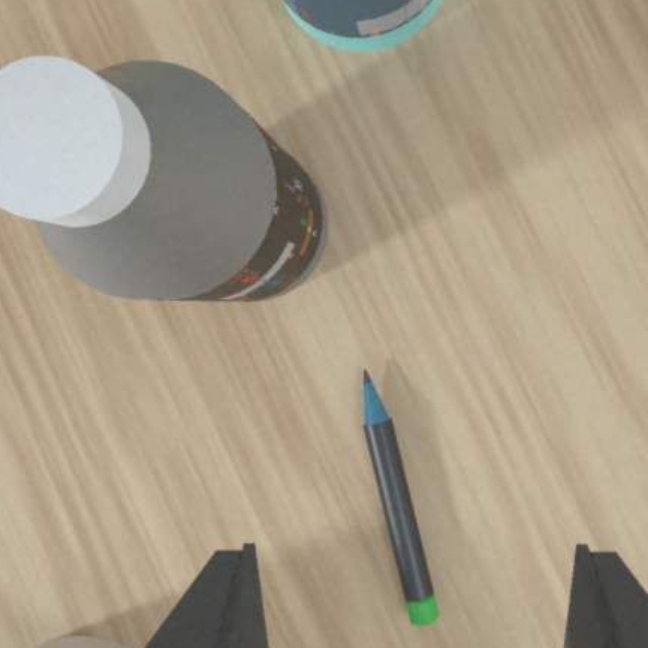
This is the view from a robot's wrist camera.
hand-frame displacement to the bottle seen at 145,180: 55 mm left, then 23 mm up, then 85 mm forward.
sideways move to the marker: 4 mm left.
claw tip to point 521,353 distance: 200 mm.
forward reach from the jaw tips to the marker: 147 mm.
